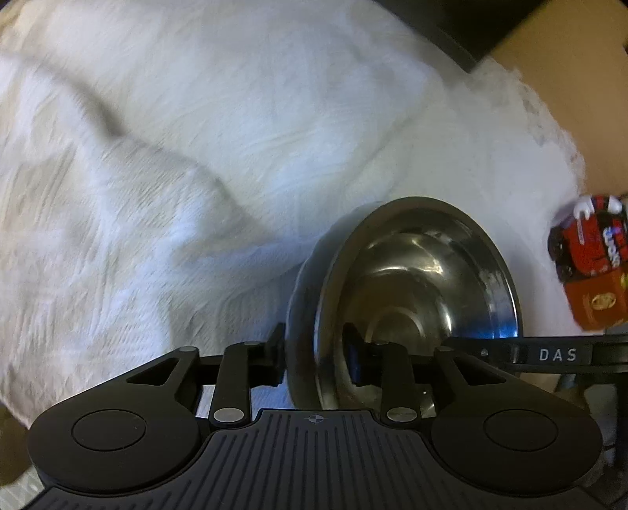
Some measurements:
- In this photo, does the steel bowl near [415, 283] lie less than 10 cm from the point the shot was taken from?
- no
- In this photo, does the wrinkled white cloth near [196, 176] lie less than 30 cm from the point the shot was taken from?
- yes
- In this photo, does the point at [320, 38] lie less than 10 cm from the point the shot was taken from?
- no
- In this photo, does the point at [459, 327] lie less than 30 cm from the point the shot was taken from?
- yes
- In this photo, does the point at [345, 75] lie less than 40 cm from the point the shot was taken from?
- yes
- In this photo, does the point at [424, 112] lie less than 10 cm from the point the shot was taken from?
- no
